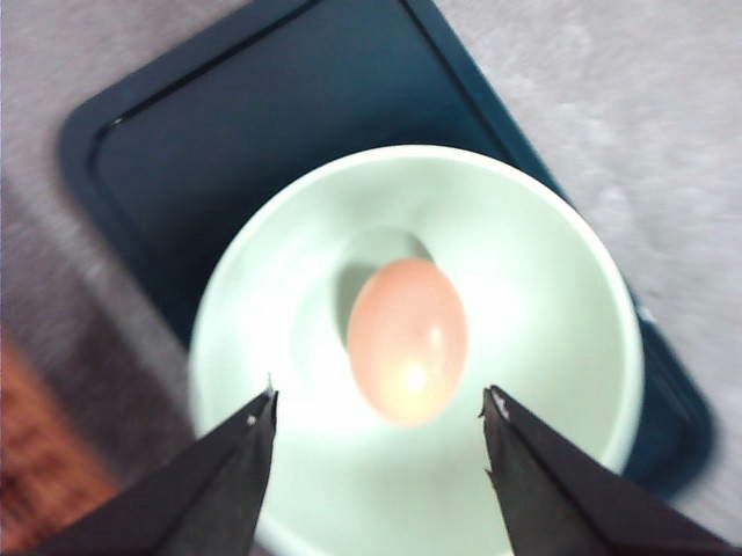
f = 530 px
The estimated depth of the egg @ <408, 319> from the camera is 7.3in.
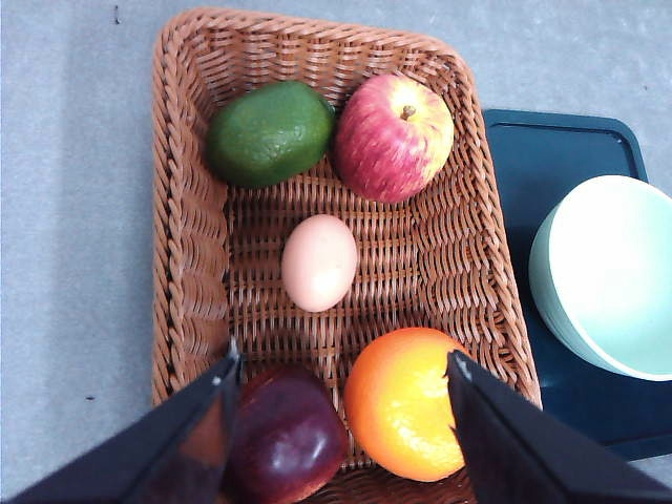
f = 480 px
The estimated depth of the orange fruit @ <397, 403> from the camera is 9.3in.
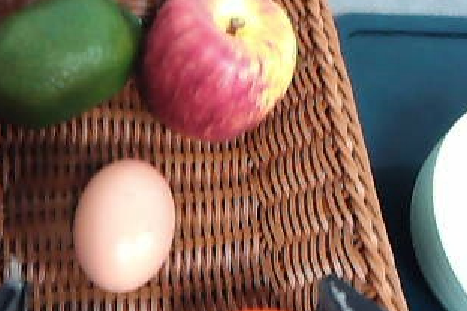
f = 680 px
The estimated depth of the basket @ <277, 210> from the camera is 13.2in.
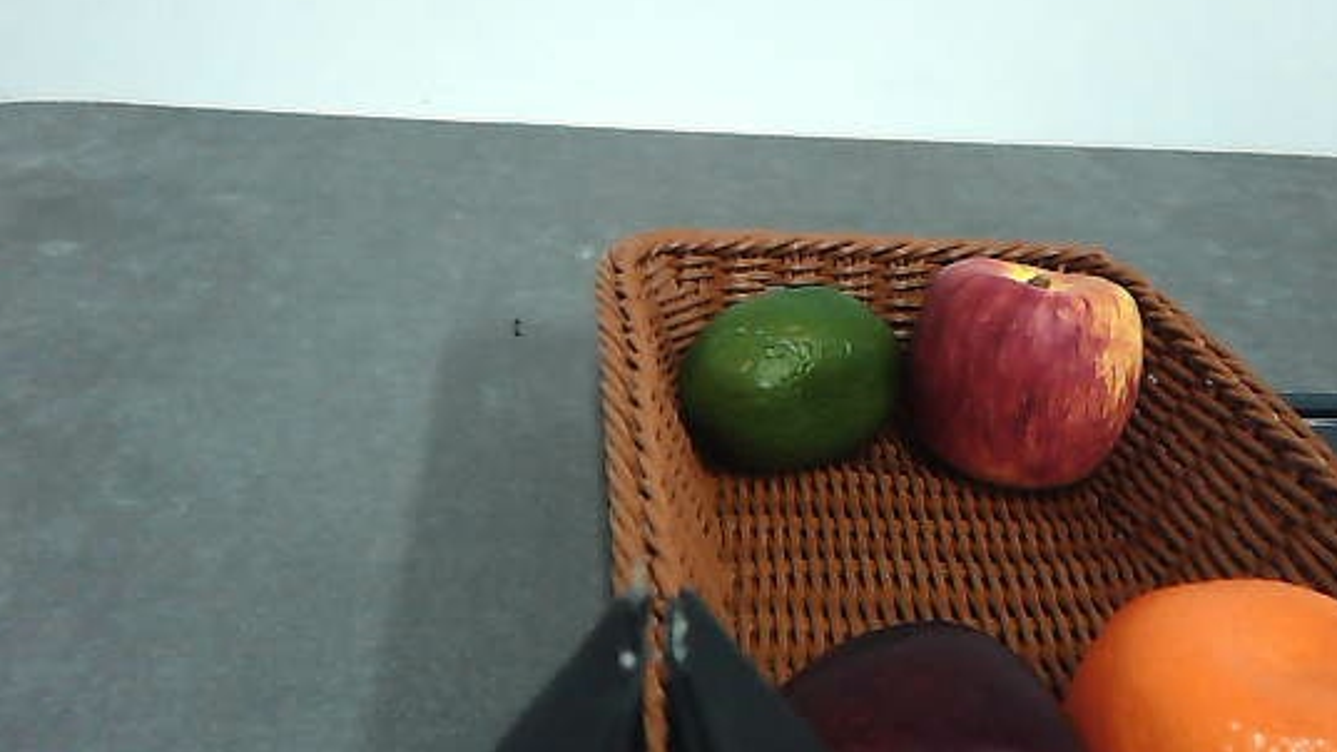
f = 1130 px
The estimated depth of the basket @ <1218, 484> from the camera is 13.0in.
